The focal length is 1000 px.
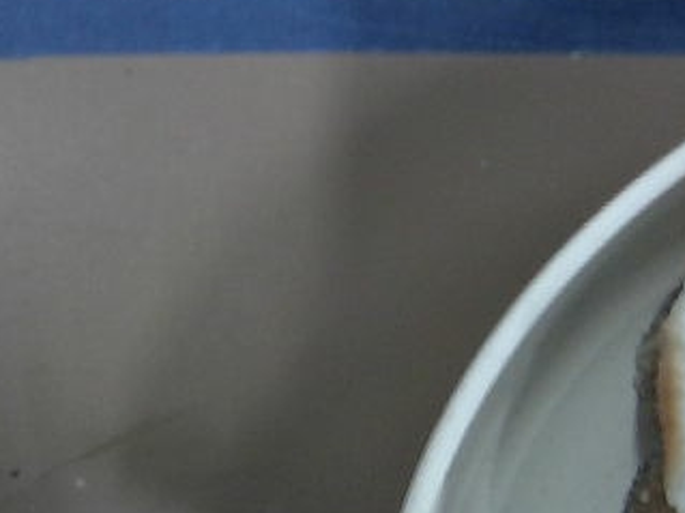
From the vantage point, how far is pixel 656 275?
0.163m

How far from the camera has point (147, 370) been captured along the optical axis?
0.490ft

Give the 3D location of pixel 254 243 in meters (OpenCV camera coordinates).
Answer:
(-0.013, -0.002, 0.148)

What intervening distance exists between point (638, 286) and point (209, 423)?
0.238 feet

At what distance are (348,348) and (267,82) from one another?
1.69 inches

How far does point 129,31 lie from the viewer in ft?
0.448

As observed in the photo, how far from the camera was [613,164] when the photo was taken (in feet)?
0.517

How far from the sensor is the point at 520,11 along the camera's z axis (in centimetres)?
14.8

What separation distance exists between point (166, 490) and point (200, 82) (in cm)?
6.4

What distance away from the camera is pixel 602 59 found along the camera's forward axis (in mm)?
153

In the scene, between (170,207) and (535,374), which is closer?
(170,207)

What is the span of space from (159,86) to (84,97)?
1.0cm

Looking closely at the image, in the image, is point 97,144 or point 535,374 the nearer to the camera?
point 97,144

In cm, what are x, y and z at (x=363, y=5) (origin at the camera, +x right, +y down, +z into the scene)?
(0.3, -3.5, 14.3)

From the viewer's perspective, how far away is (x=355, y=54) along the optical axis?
14.4cm

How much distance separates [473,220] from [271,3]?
0.146ft

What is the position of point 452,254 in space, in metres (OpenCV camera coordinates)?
(0.017, 0.000, 0.156)

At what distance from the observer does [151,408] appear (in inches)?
5.95

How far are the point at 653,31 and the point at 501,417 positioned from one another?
65 mm

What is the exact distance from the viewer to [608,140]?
156 mm
